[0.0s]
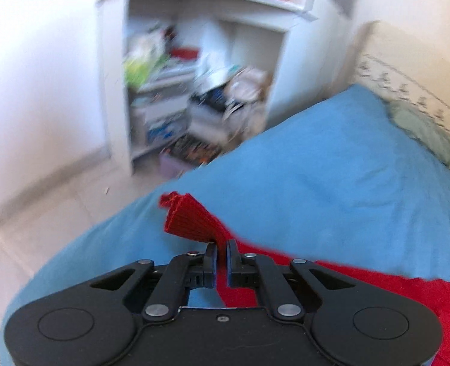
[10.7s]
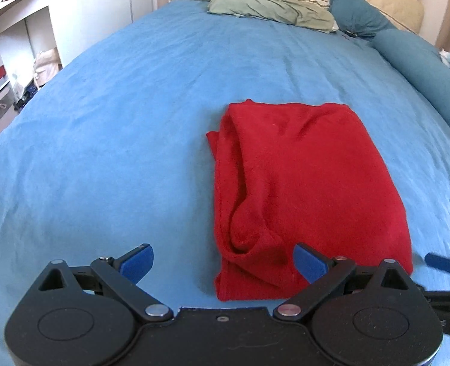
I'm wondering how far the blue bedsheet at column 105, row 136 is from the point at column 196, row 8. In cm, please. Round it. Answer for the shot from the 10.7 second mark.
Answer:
101 centimeters
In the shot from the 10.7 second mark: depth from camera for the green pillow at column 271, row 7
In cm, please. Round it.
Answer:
80 centimeters
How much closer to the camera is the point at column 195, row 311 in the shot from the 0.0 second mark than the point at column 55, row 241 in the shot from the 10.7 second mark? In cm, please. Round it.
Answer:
10 centimeters
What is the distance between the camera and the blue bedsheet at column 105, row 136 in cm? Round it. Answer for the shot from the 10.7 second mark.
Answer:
24 centimeters
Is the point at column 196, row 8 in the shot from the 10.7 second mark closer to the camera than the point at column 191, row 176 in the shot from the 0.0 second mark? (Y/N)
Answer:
N
